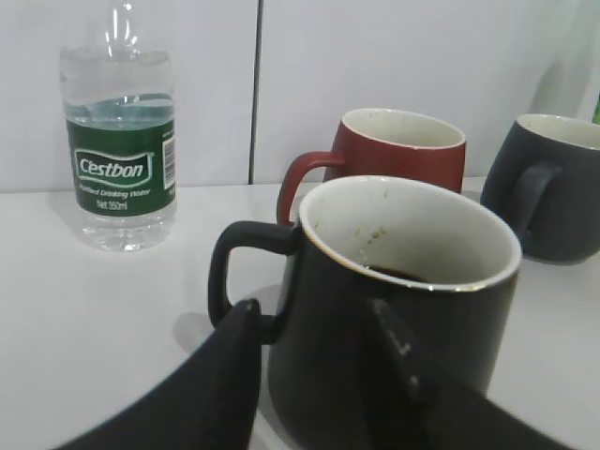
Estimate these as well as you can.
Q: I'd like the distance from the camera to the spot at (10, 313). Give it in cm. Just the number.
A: 22.9
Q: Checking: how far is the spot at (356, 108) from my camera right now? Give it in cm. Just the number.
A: 39.0
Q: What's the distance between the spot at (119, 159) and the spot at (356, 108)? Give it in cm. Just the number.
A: 20.7
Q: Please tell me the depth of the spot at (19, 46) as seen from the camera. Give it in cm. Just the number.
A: 29.8
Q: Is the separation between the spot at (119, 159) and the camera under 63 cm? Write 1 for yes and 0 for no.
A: 1
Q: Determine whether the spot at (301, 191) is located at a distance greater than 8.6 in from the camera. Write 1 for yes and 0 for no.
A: 1
